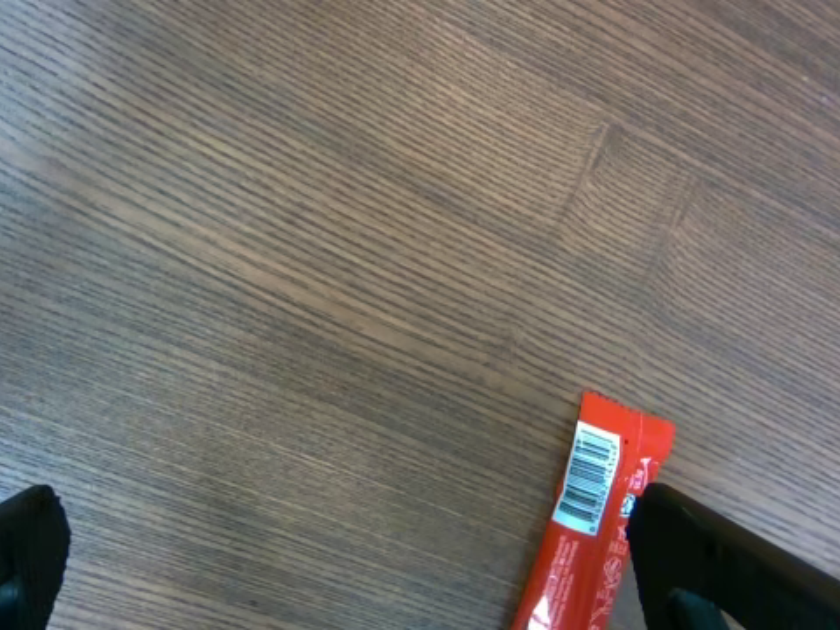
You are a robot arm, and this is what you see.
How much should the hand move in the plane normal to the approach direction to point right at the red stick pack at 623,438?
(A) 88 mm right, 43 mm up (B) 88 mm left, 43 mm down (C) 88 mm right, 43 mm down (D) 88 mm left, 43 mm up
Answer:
(C)
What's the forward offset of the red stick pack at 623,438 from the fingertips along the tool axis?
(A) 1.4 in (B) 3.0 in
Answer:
(B)
